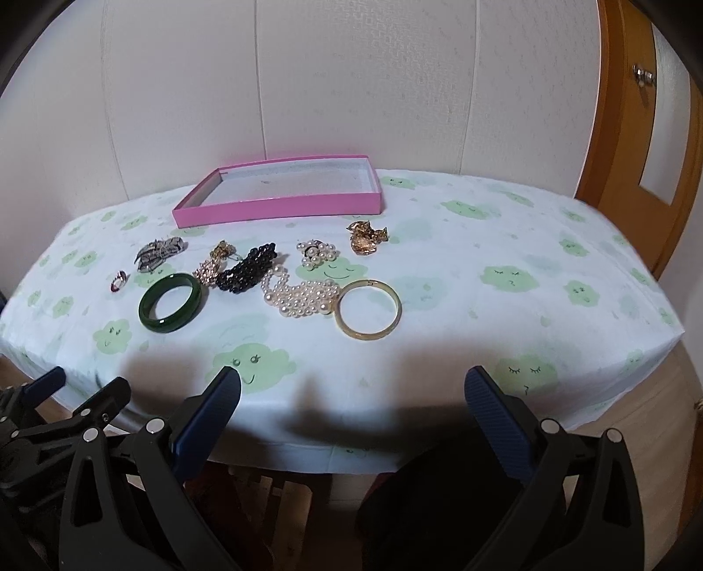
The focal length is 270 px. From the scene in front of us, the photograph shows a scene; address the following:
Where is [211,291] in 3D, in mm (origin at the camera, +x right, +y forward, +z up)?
(-135, 236, 3)

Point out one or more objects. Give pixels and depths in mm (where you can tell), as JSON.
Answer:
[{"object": "gold bangle", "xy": [368, 308]}, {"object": "table", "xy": [505, 229], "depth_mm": 325}, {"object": "black bead strand", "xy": [247, 269]}, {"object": "gold ornament", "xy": [366, 237], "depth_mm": 285}, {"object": "gold chain", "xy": [214, 264]}, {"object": "open pink box", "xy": [281, 207], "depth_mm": 322}]

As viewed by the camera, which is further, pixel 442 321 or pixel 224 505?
pixel 224 505

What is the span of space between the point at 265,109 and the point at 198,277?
351mm

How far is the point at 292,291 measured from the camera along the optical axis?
23.5cm

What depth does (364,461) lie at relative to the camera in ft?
0.622

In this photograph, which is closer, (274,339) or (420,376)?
(420,376)

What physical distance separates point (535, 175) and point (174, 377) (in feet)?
2.344

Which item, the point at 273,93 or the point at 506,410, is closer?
the point at 506,410

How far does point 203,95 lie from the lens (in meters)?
0.347

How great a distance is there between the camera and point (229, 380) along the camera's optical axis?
9.4 centimetres

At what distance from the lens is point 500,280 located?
248mm

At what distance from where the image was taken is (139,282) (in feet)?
0.818

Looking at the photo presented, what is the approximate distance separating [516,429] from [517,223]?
0.373 metres

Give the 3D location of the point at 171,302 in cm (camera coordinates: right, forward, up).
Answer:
(-17.9, 22.7, -0.7)

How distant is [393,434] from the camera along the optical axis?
6.61 inches

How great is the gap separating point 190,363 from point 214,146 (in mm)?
452

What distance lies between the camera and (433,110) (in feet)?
1.303
